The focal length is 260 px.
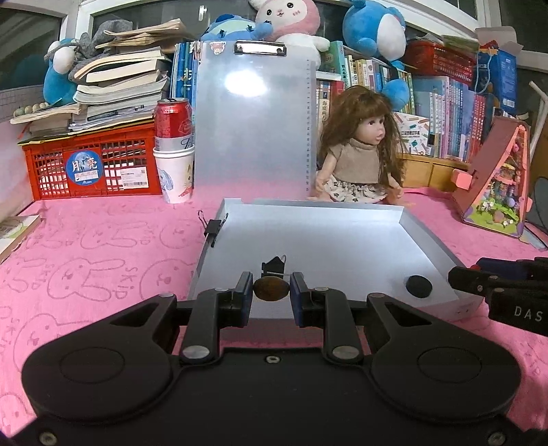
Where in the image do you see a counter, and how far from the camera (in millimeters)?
(103, 261), 271 millimeters

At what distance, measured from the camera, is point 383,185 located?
464 millimetres

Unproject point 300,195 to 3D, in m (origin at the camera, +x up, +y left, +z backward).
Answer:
(0.037, -0.050, -0.464)

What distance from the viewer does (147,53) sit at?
0.354 metres

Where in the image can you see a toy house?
(497, 192)

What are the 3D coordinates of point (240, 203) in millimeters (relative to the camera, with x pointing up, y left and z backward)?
(19, 48, -383)

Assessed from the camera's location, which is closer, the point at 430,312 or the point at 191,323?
the point at 191,323

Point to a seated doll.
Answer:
(356, 151)

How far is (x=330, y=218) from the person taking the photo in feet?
1.279

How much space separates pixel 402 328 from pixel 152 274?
26.5cm

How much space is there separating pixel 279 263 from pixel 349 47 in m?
0.552

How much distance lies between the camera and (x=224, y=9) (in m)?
0.532

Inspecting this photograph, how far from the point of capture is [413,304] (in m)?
0.235

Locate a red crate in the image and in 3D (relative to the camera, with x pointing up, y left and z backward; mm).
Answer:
(92, 165), at (107, 377, -433)

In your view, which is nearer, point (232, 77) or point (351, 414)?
point (351, 414)

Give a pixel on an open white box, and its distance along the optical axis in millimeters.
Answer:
(404, 220), 387 millimeters

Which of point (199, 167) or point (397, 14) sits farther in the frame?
point (397, 14)

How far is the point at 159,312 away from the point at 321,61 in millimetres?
618

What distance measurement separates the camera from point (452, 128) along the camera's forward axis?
55.6cm

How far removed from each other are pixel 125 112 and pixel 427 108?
26.86 inches

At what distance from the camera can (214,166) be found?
17.53 inches

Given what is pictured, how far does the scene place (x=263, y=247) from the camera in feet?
1.055
